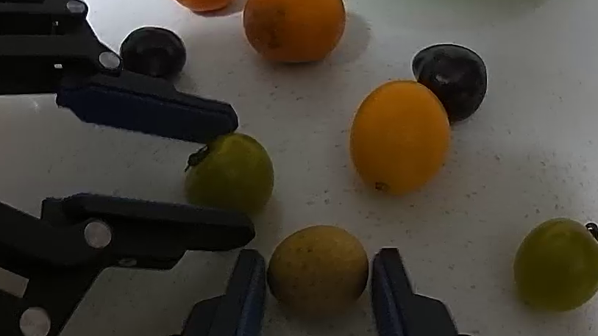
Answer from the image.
How about the dull yellow-brown round fruit, does it exceed 5 cm across? no
Where along the depth axis is the dull yellow-brown round fruit, counting from the camera? Give it in centimetres. approximately 10.9 cm
